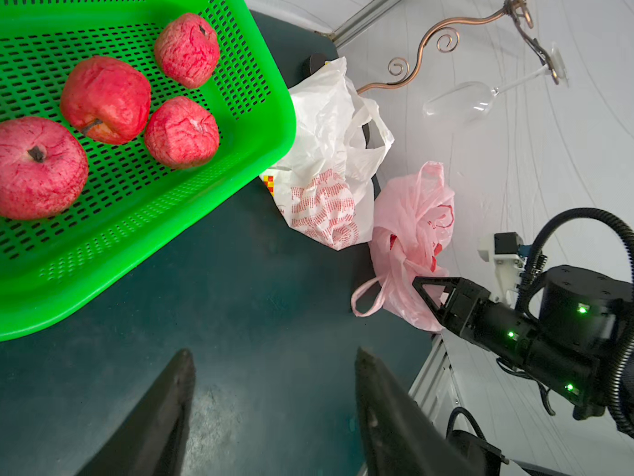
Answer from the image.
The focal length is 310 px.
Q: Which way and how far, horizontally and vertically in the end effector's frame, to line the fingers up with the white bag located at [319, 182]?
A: Move 6 cm right and 9 cm down.
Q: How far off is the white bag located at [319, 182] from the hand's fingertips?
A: I estimate 34 cm.
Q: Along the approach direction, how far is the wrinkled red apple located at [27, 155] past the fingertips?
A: 14 cm forward.
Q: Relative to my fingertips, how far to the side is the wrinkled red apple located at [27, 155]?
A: It's 17 cm left.
